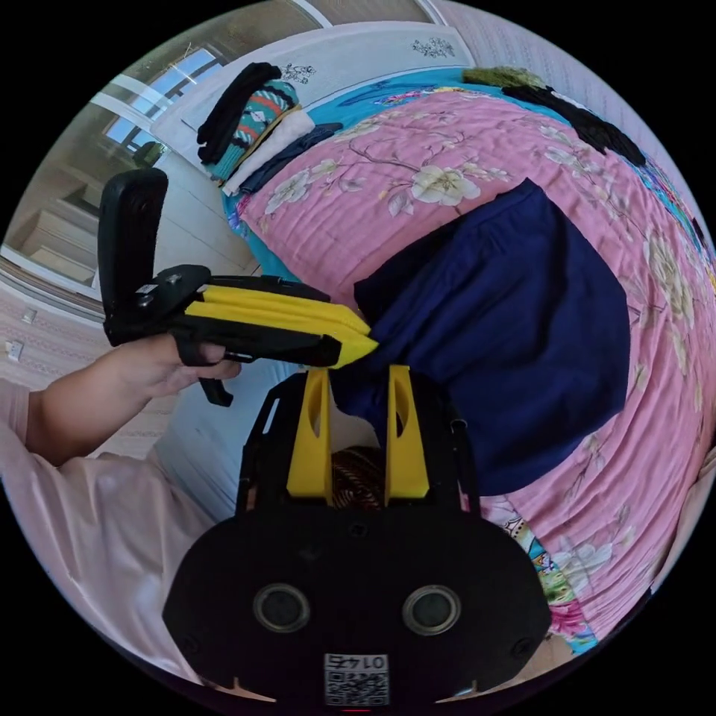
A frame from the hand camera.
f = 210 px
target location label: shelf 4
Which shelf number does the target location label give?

Shelf 4

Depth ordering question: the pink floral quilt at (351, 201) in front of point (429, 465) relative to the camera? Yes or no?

No

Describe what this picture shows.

A fisheye view of a person using black and yellow grippers to handle a dark blue piece of fabric on a bed with pink floral bedding, with folded clothes near the headboard.

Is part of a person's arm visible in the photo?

Yes, it is.

